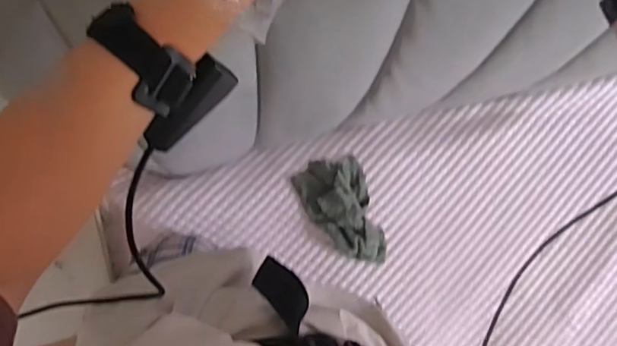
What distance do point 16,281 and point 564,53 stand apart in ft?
2.27

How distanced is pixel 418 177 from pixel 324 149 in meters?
0.17

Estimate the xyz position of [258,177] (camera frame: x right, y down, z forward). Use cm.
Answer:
(-8.6, 0.7, 91.9)

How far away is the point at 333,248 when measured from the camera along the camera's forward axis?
3.015ft

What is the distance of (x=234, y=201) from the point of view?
90.5 centimetres

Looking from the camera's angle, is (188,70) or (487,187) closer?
(188,70)

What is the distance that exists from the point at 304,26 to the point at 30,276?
287 mm

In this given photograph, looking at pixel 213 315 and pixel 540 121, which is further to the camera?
pixel 540 121

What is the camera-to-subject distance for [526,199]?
959mm

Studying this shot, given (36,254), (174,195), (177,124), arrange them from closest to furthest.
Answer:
(36,254) < (177,124) < (174,195)

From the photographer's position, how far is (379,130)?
963mm

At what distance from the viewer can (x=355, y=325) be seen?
45.5cm

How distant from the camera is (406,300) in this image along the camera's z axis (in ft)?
3.03

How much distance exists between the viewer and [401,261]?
3.051 ft

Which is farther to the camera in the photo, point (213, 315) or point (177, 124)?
point (213, 315)

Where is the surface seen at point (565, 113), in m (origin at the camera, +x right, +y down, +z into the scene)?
(0.462, -0.107, 0.961)

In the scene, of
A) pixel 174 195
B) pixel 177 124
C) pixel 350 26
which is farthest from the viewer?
pixel 174 195

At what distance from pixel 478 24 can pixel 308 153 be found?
453 mm

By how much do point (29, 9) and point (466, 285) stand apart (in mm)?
798

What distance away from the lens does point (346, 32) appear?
511 mm

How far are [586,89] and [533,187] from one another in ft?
0.64

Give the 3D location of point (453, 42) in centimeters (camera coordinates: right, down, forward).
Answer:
(15.3, -13.7, 56.4)

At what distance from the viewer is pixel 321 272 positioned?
3.018 ft
